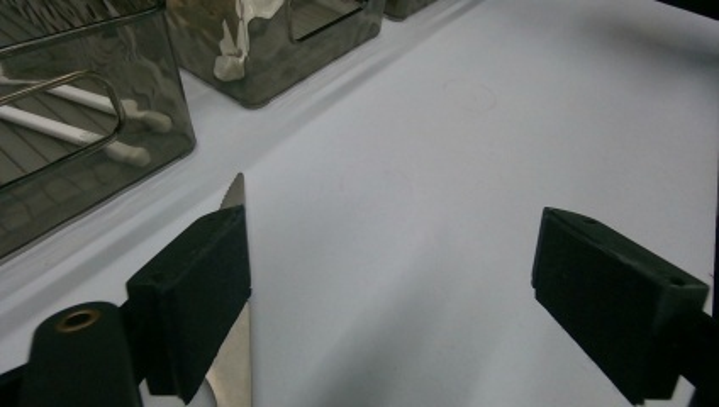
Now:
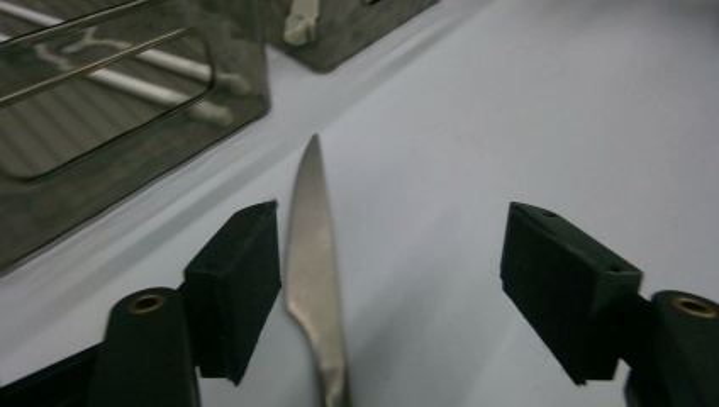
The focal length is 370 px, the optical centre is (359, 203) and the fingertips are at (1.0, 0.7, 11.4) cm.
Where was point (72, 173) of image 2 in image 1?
out of view
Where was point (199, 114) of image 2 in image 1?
[113, 154]
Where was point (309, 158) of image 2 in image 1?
[232, 197]
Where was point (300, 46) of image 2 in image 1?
[229, 82]
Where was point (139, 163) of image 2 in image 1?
[42, 209]
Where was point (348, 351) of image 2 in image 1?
out of view
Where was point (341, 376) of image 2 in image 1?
out of view
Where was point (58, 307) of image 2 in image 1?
out of view
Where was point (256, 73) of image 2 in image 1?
[177, 111]
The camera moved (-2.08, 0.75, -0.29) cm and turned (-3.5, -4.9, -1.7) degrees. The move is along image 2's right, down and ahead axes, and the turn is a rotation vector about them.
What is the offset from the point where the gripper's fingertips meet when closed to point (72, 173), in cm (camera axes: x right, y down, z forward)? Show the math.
In image 1: out of view, so can't triangulate
Depth ≈ 14.2 cm
Right of the camera ≈ -11.2 cm
Down from the camera ≈ -1.2 cm
From the fingertips = (right, down, depth) - fingertips = (-11.2, -1.2, 14.2) - (1.0, 0.7, 11.4) = (-12.2, -1.9, 2.8) cm
Would the fingertips close on that exact spot? no
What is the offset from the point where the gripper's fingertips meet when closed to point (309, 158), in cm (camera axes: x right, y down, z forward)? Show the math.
In image 1: (232, 197)
Lens distortion: small
Without the rotation = (232, 197) rotated by (3.5, 4.9, 1.7) degrees = (267, 172)
Disparity in x = 267 - 309 = -42 px
Pixels from centre = 267 - 359 = -92 px
Depth = (focal length · move right - pixels from centre · move ahead) / disparity = (370 · (-2.08) - (-92) · (-0.29)) / (-42) = (-769.6 - 26.68) / (-42) = -796.28 / (-42) = 19.0 cm
Right of the camera = (x - centre x) · depth / focal length = (309 - 359) · 19.0 / 370 = -2.6 cm
Down from the camera = (y - centre y) · depth / focal length = (158 - 203) · 19.0 / 370 = -2.3 cm
From the fingertips = (right, down, depth) - fingertips = (-2.6, -2.3, 19.0) - (1.0, 0.7, 11.4) = (-3.6, -3.0, 7.6) cm
Would the fingertips close on that exact spot? no
